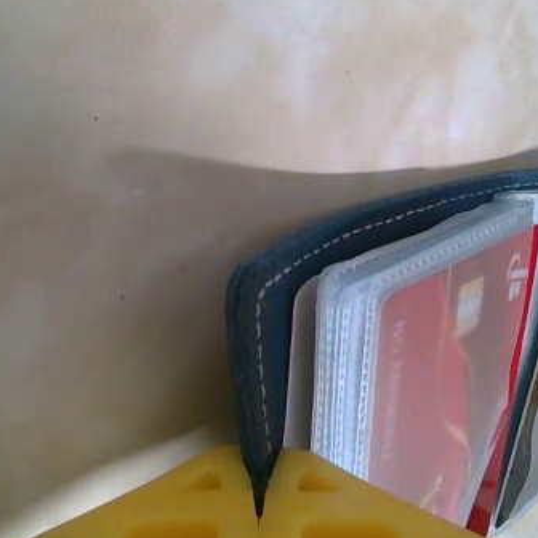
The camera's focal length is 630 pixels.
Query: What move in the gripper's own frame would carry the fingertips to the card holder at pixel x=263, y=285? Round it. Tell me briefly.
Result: The fingertips need to go 0 cm right, 3 cm up and 1 cm forward.
